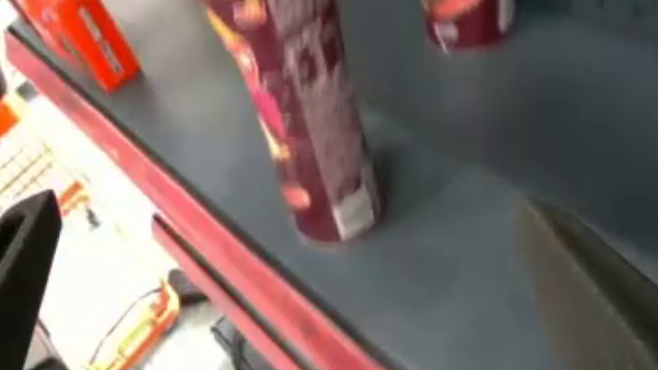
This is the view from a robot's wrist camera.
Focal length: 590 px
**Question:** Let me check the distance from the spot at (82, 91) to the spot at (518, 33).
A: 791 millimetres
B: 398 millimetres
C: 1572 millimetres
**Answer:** B

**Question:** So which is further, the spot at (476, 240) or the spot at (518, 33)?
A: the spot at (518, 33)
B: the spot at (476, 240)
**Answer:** A

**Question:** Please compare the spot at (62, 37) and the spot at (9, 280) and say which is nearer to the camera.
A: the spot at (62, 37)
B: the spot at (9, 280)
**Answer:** B

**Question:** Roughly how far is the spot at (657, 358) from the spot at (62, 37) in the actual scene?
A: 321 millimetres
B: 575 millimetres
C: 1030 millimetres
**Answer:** B

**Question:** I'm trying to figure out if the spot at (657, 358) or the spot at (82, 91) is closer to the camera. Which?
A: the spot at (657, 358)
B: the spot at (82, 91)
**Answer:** A

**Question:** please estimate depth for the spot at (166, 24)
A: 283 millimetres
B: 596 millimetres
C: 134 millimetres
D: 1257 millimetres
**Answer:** B

